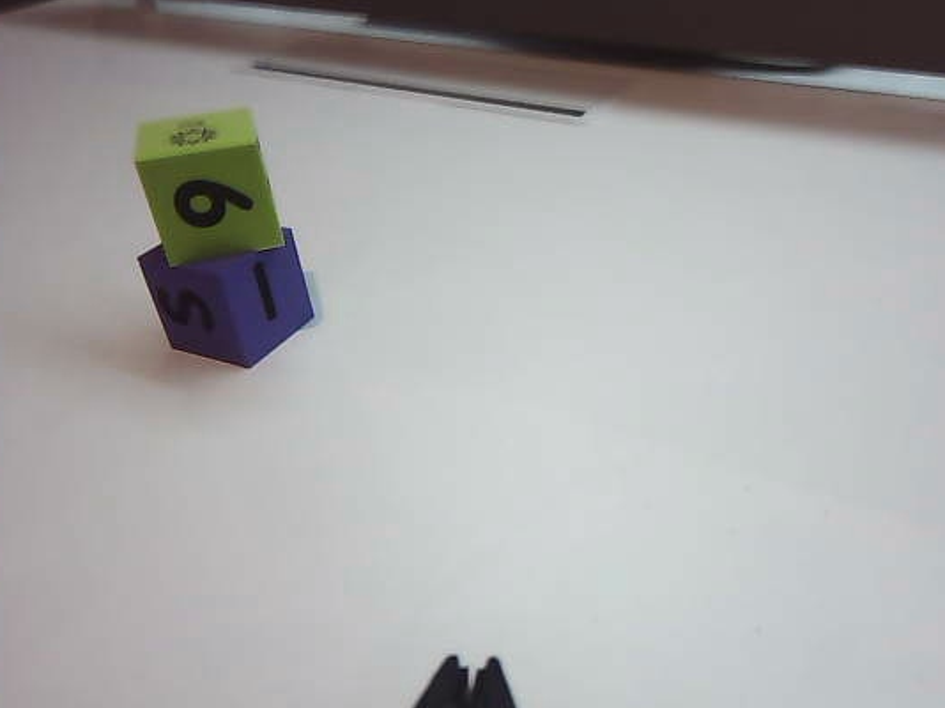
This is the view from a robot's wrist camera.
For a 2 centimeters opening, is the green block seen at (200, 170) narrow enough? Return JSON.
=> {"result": false}
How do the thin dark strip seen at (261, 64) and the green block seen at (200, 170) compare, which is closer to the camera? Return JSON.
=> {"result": "green block"}
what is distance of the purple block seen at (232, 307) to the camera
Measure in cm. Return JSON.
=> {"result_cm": 36.8}
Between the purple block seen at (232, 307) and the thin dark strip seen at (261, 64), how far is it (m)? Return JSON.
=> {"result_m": 0.539}
